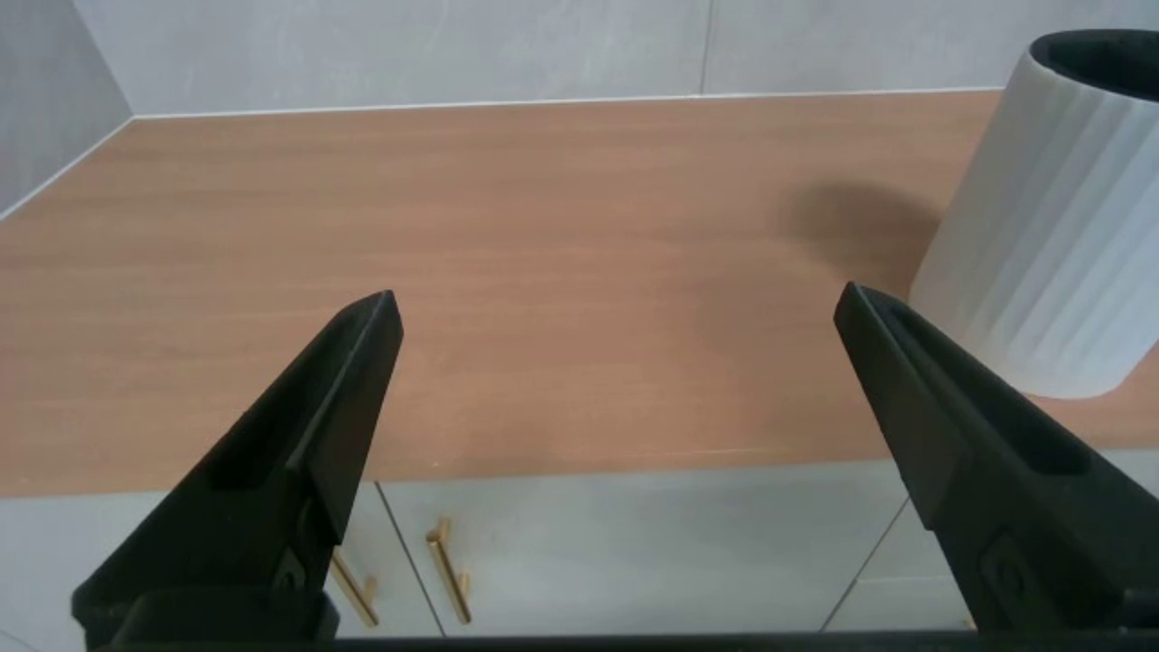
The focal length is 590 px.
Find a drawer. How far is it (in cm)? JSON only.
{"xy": [694, 551], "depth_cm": 43.5}
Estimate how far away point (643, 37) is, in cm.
69.9
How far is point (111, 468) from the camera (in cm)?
35.2
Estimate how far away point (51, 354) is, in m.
0.43
